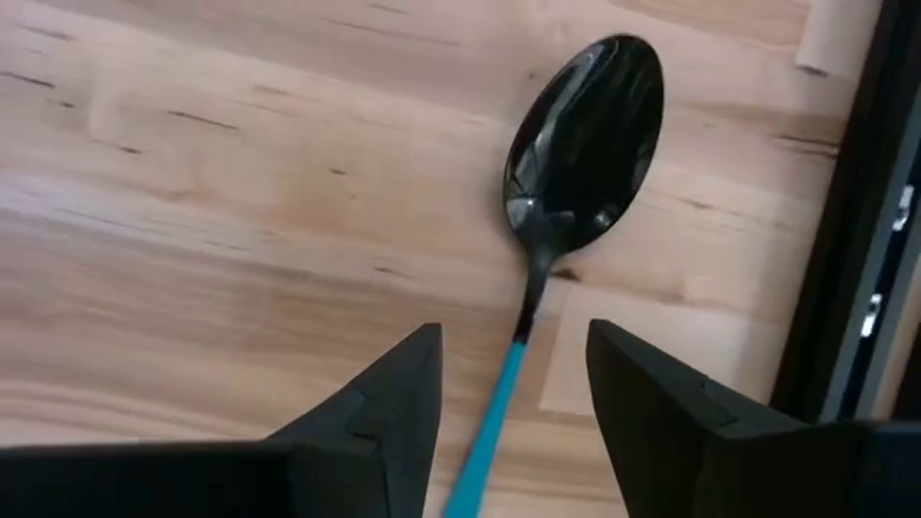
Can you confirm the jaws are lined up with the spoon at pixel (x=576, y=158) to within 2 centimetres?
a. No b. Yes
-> a
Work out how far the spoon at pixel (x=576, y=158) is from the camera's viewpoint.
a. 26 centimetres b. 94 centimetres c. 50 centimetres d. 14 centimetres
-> d
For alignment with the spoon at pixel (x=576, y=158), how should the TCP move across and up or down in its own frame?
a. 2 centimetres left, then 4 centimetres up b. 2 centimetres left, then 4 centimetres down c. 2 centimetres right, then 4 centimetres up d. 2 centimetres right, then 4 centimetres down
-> c
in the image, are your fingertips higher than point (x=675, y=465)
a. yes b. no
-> a
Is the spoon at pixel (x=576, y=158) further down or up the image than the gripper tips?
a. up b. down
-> a
